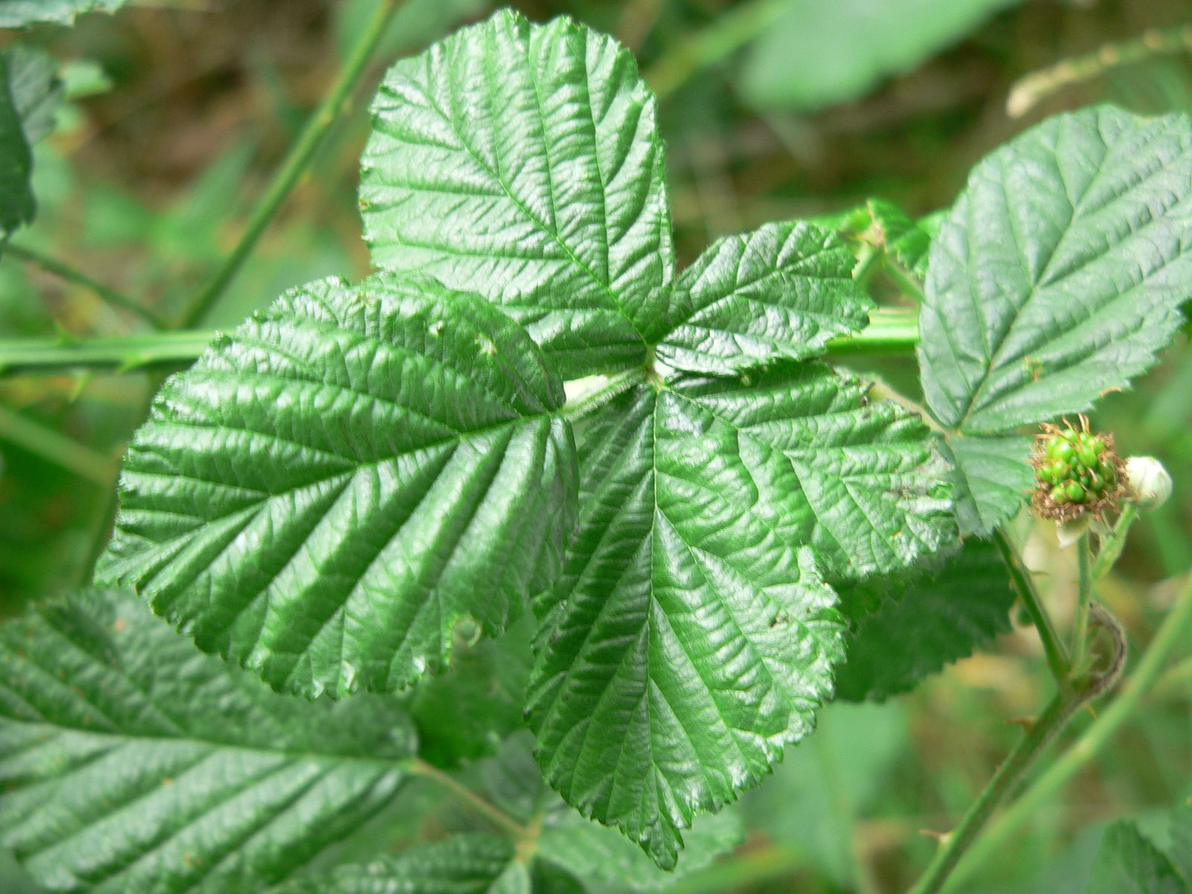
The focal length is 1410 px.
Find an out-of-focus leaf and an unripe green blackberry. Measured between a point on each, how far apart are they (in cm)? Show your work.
Out-of-focus leaf: pixel (924, 621), depth ≈ 19.2 cm
Unripe green blackberry: pixel (1074, 472), depth ≈ 16.6 cm
Difference across the image ≈ 2.4 cm
Depth difference = 19.2 − 16.6 = 2.6 cm
Distance = √(difference across the image² + depth difference²) = √(2.4² + 2.6²) = 3.5 cm
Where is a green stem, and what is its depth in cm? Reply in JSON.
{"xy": [1034, 607], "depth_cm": 16.8}
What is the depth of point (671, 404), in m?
0.164
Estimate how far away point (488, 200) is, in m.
0.168
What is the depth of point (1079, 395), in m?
0.166
